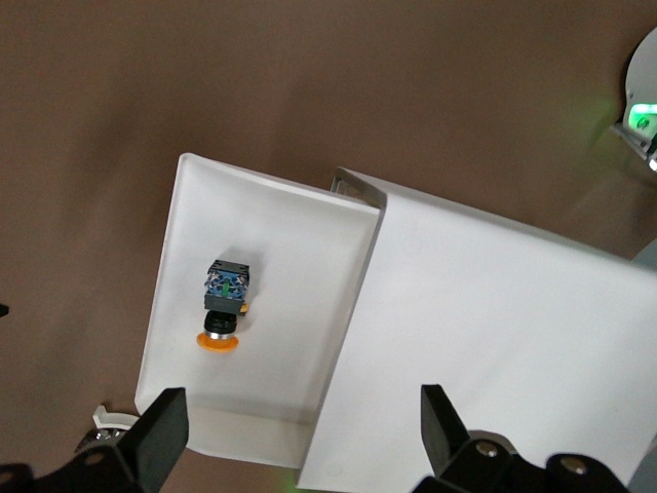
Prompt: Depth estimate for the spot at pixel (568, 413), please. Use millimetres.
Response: about 398 mm

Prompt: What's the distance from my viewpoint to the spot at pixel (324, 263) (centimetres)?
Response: about 37.3 cm

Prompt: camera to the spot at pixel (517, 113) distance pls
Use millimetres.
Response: about 587 mm

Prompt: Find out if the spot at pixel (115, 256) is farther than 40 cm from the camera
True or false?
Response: true

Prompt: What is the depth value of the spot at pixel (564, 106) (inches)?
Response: about 23.3 in

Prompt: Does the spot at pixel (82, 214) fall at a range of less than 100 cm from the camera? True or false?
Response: true

